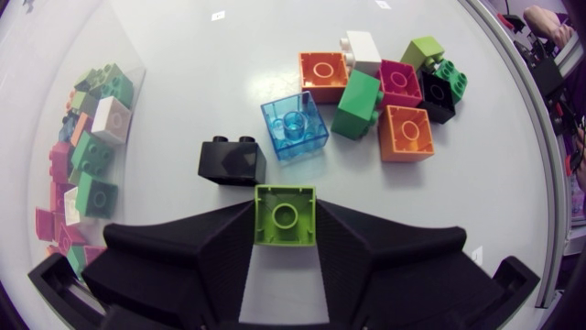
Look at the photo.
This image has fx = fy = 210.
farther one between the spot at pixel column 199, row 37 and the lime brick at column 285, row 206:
the spot at pixel column 199, row 37
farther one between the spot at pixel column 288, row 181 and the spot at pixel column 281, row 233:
the spot at pixel column 288, row 181
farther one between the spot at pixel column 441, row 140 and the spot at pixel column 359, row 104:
the spot at pixel column 441, row 140
